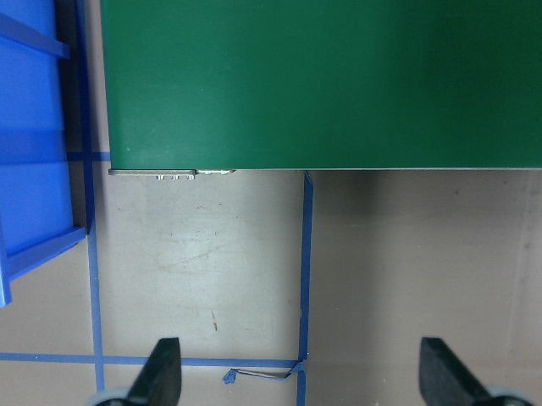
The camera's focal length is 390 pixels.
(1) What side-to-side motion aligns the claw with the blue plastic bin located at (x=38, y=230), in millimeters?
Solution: 233 mm left
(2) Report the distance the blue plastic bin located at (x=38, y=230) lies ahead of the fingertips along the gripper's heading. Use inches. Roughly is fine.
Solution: Approx. 8 in
